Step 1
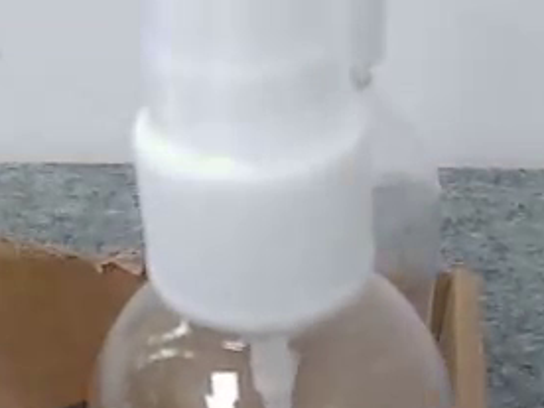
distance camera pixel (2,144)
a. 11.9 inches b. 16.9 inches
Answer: b
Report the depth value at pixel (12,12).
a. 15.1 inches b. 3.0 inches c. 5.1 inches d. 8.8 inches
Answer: a
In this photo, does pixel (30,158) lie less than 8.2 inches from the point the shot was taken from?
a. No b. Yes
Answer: a
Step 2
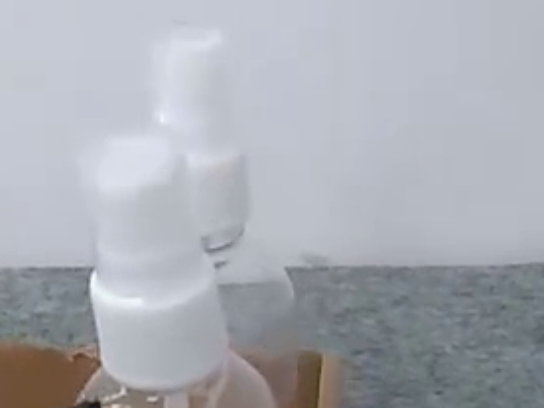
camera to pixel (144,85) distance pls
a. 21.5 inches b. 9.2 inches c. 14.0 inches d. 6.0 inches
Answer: c
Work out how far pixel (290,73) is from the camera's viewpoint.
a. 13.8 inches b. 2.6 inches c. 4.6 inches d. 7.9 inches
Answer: a
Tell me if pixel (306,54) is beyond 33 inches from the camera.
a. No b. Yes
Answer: a
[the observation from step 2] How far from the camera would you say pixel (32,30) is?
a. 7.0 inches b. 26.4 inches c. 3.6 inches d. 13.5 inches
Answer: d
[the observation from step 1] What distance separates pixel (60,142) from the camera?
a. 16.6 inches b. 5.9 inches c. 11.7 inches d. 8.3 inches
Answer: a
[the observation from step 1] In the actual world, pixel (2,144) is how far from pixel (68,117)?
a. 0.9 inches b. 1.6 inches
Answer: b
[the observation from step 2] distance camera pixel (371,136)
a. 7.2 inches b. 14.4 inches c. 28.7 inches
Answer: b
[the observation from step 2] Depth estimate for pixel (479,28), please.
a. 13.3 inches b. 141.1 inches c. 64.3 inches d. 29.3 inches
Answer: a
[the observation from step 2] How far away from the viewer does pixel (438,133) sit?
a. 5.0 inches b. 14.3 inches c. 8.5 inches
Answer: b
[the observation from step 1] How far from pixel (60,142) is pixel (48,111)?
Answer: 0.7 inches.
